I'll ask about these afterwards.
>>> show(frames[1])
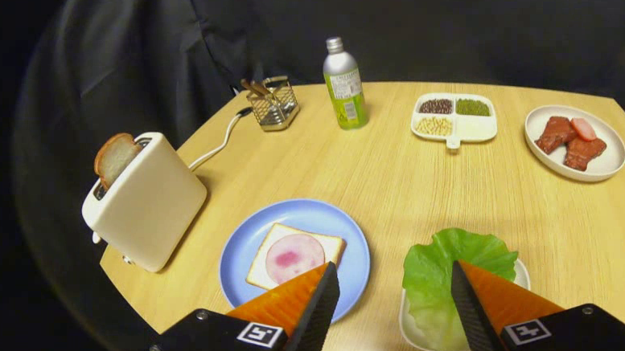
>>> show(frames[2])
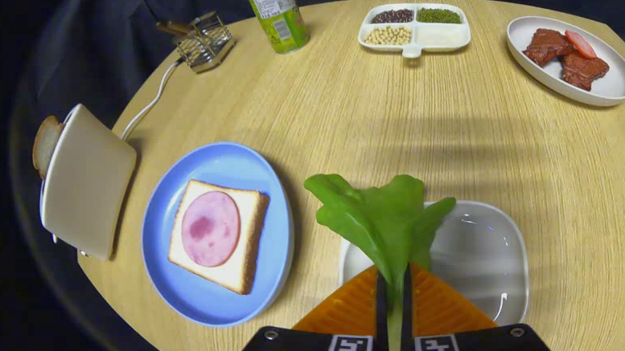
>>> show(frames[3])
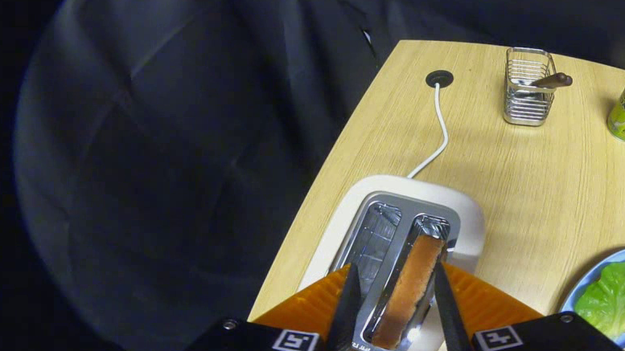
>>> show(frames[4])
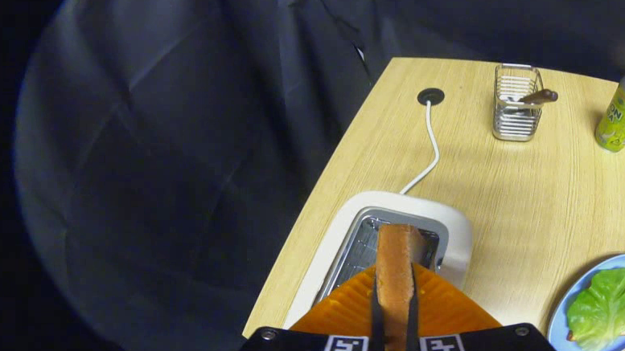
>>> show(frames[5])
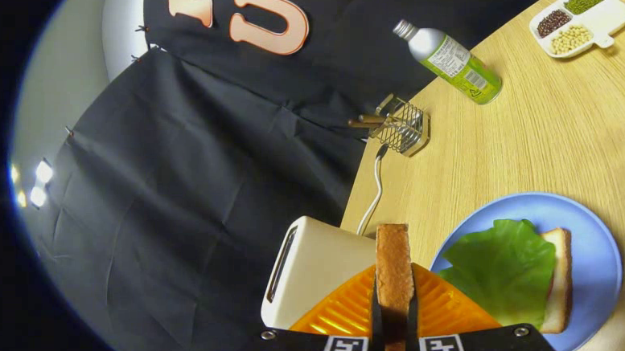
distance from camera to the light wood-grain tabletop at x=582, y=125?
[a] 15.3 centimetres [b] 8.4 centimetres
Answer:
a
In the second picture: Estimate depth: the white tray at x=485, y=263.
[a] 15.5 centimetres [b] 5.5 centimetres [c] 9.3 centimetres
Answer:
a
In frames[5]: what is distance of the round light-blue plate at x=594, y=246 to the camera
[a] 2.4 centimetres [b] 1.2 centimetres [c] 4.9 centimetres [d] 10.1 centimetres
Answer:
d
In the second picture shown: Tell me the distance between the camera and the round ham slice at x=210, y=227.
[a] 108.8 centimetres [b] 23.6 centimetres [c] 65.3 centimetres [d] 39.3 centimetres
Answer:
b
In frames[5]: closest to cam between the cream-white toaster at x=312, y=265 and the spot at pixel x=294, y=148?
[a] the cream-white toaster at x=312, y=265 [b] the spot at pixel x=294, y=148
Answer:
a
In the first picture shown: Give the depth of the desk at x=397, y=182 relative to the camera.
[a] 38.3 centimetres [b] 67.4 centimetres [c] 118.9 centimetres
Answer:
a
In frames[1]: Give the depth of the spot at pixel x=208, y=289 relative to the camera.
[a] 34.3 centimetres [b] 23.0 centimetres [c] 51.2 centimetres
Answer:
a
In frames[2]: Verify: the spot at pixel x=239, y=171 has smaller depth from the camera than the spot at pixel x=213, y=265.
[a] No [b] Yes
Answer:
a
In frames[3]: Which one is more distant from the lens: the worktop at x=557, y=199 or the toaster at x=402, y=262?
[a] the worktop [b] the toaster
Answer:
a
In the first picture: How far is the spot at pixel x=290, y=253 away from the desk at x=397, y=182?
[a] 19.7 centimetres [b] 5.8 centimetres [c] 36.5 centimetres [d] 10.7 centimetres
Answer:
a
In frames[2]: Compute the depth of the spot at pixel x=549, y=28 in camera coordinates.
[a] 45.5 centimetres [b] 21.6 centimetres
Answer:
b
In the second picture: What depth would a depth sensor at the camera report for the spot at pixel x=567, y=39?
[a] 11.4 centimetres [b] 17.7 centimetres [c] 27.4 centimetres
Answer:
b
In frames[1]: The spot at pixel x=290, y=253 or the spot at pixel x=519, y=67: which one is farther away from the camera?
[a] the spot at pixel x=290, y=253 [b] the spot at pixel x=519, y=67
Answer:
b
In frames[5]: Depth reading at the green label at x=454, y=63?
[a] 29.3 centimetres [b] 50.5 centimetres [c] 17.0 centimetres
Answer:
a
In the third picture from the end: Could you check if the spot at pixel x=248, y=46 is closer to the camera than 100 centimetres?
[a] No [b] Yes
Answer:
b
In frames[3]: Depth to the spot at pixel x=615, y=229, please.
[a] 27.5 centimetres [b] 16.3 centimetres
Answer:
b
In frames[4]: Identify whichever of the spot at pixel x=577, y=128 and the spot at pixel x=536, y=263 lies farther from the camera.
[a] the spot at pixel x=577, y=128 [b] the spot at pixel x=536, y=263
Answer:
a
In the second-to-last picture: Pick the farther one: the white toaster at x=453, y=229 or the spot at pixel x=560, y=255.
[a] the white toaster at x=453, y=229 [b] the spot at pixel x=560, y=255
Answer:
b
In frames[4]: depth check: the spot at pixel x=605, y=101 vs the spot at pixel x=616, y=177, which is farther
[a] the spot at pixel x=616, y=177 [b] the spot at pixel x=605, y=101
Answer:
b
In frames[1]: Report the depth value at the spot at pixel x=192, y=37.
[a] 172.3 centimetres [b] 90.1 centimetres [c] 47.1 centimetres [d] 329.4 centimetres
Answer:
b
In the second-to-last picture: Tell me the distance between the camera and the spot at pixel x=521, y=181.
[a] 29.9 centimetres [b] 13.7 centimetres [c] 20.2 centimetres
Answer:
a
